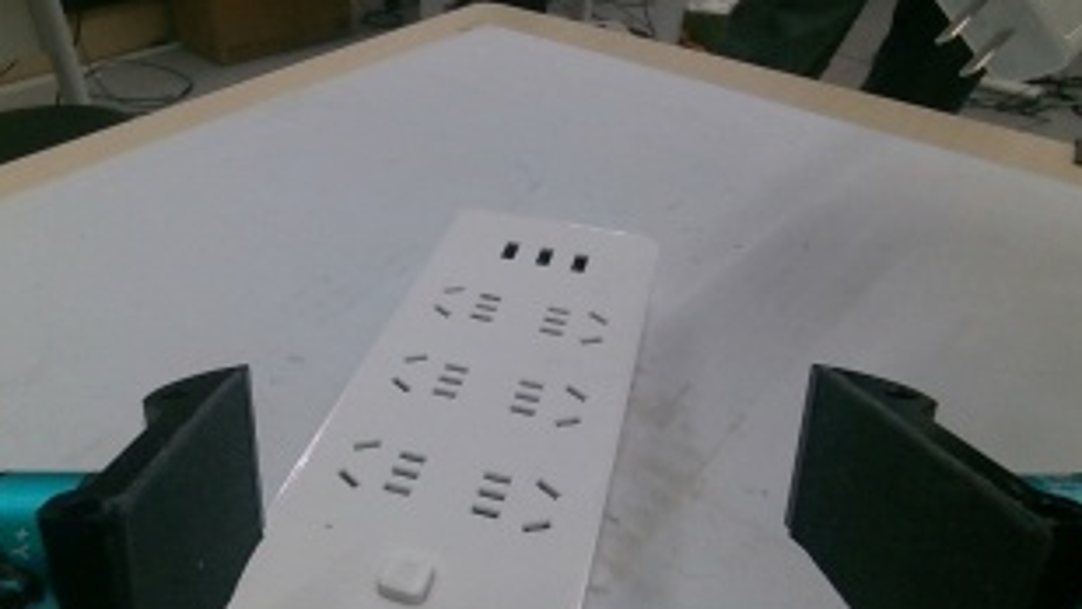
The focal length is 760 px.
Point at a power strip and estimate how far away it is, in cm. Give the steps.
Location: (488, 460)
Edge pixels: (323, 423), (599, 515)
Size in pixels = √((599 - 323)² + (515 - 423)²) = 291 px
Actual size ≈ 8.5 cm
Distance from the camera = focal length × actual size / size in pixels = 760 × 8.5 / 291 = 22.2 cm
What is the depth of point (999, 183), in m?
0.428
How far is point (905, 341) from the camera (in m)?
0.315
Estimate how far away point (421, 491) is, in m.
0.210
